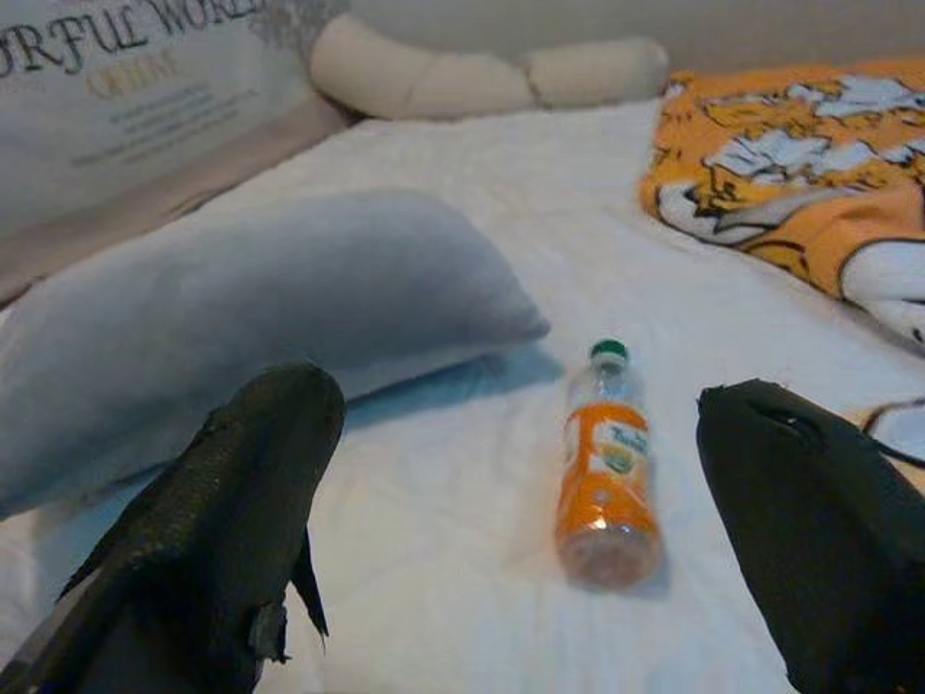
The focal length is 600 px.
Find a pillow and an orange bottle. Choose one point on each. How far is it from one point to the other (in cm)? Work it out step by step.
Pillow: pixel (132, 101), depth ≈ 93.3 cm
Orange bottle: pixel (607, 470), depth ≈ 32.9 cm
Difference in the image plane ≈ 75.9 cm
Depth difference = 93.3 - 32.9 = 60.4 cm
Total distance = √(difference in the image plane² + depth difference²) = √(75.9² + 60.4²) = 97.0 cm
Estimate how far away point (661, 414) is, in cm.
42.8
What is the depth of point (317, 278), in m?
0.410
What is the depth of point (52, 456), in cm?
36.5
